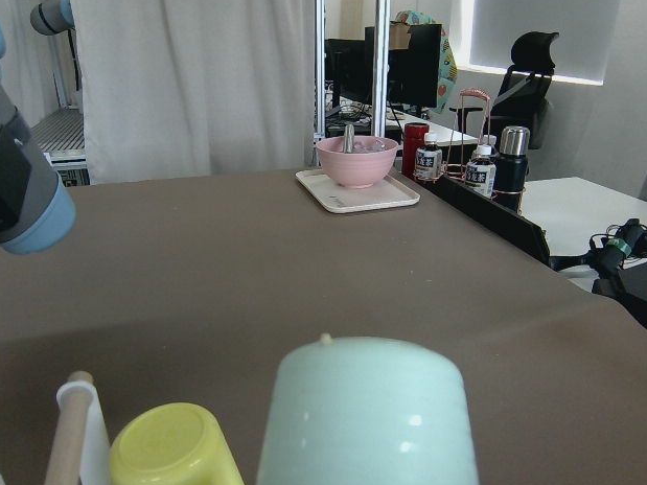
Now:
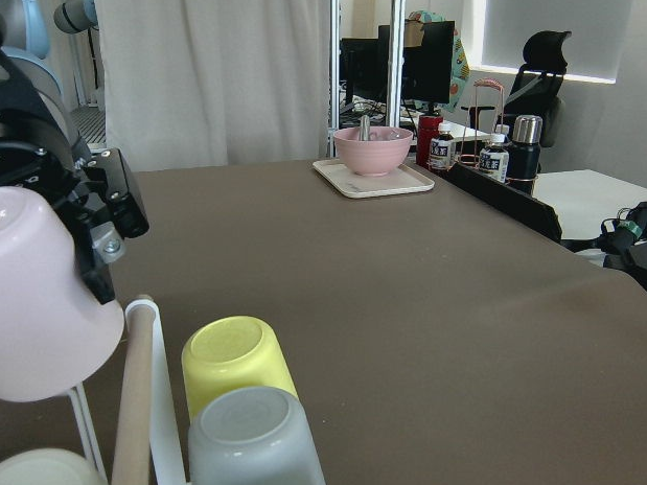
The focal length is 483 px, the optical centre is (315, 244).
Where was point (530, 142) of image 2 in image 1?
[517, 154]
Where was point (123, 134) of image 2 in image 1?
[102, 140]
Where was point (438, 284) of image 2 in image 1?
[421, 313]
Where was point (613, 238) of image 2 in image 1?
[601, 256]
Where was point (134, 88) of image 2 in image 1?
[113, 92]
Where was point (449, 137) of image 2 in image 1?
[436, 147]
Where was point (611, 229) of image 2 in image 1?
[600, 245]
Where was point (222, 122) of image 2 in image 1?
[204, 128]
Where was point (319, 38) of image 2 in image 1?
[303, 41]
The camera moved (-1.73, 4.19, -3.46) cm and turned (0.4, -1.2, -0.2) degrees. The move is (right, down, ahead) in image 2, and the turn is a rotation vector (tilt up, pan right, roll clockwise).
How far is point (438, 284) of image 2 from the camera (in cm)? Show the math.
In image 1: (421, 313)
Lens distortion: small
Without the rotation = (421, 313) rotated by (-0.4, 1.2, 0.2) degrees = (432, 317)
Parallax in y = 317 - 284 = 33 px
Pixels from centre = 317 - 244 = 73 px
Depth = (focal length * move down - pixels from centre * move ahead) / parallax = (483 * 4.19 - 73 * (-3.46)) / 33 = (2023.77 - (-252.58)) / 33 = 2276.35 / 33 = 69.0 cm
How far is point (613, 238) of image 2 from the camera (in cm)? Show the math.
In image 1: (601, 256)
Lens distortion: small
Without the rotation = (601, 256) rotated by (-0.4, 1.2, 0.2) degrees = (615, 261)
Parallax in y = 261 - 238 = 23 px
Pixels from centre = 261 - 244 = 17 px
Depth = (focal length * move down - pixels from centre * move ahead) / parallax = (483 * 4.19 - 17 * (-3.46)) / 23 = (2023.77 - (-58.82)) / 23 = 2082.59 / 23 = 90.5 cm
